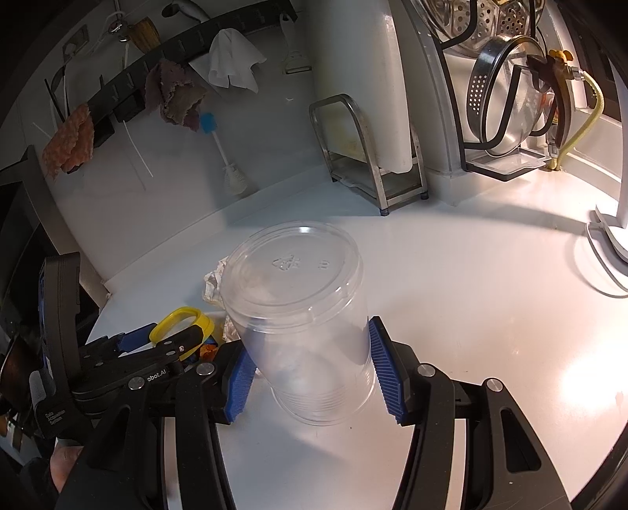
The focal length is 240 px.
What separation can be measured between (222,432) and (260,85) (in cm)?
51.2

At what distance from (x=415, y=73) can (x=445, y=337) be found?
0.289 m

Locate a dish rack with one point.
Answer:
[506, 118]

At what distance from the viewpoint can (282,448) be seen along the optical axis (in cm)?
13.0

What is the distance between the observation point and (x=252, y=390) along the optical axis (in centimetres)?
17.5

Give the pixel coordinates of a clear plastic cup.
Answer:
(302, 314)

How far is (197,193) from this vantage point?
44.7cm

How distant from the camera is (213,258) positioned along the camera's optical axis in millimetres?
390

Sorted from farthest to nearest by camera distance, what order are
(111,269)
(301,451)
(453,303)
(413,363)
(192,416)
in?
(111,269), (453,303), (301,451), (413,363), (192,416)

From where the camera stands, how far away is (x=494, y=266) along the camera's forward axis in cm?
18.3

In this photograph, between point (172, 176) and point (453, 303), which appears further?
point (172, 176)

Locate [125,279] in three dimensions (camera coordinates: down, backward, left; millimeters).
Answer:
(30, -481, 489)

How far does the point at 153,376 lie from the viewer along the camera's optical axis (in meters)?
0.120

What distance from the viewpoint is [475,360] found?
0.132 metres

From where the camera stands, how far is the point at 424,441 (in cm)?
4.4

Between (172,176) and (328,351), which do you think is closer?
(328,351)

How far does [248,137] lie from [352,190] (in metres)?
0.228

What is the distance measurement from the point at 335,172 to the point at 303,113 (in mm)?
139

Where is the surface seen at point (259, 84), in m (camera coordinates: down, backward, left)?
(-0.341, -0.346, 0.103)
